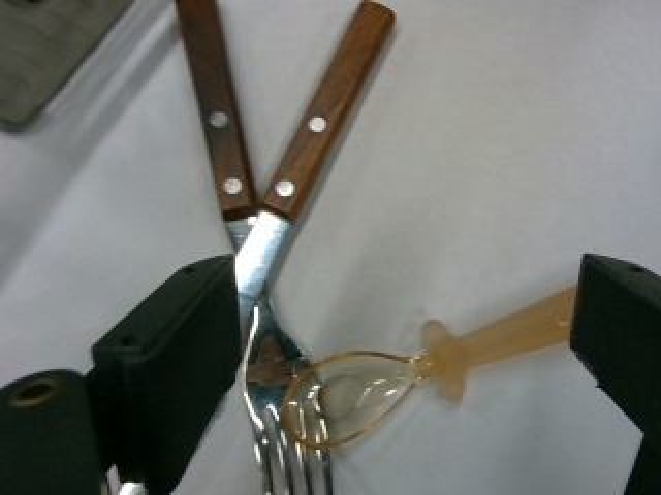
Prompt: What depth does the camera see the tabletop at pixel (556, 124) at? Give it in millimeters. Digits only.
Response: 176

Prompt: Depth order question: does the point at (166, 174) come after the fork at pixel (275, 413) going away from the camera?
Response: yes

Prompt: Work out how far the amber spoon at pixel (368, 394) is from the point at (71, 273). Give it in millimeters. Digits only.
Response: 113

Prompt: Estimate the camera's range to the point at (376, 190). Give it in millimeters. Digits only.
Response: 171

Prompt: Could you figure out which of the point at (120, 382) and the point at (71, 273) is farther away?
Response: point at (71, 273)

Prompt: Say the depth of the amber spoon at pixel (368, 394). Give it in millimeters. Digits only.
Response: 153

